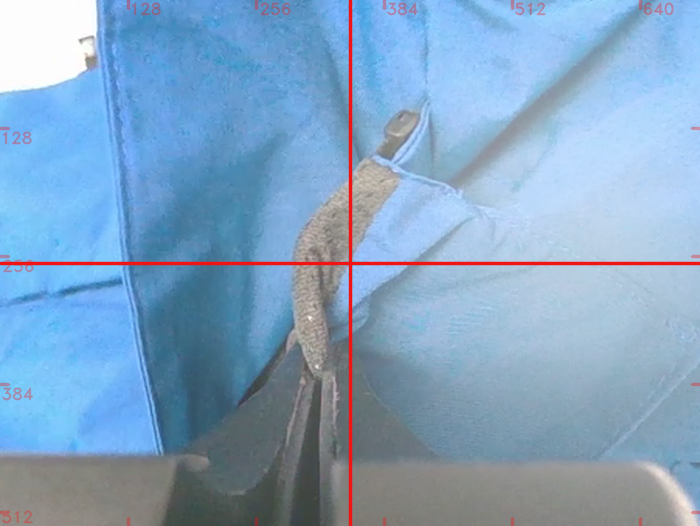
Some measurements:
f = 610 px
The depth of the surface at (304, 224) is 14.3 centimetres.
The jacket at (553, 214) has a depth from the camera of 12.8 centimetres.
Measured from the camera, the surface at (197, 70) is 13.7 centimetres away.
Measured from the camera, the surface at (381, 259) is 13.0 centimetres away.
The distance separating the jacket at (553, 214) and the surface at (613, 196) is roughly 1.3 centimetres.
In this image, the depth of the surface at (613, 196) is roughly 12.6 centimetres.
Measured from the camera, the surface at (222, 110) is 13.9 centimetres away.
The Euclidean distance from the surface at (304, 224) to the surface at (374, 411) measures 5.9 centimetres.
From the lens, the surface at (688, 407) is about 12.8 centimetres away.
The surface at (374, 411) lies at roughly 9.6 centimetres from the camera.
